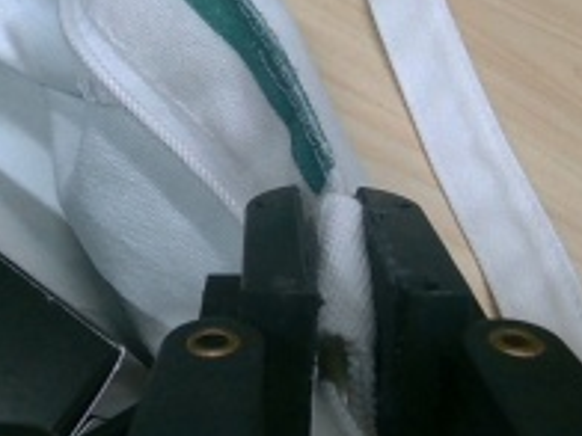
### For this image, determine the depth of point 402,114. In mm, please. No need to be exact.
about 211 millimeters

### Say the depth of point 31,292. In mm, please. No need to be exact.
about 120 millimeters

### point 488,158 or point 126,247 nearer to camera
point 126,247

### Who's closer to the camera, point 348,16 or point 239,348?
point 239,348

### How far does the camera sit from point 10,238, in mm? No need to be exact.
about 182 millimeters

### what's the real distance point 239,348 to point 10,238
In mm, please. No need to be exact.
about 134 millimeters

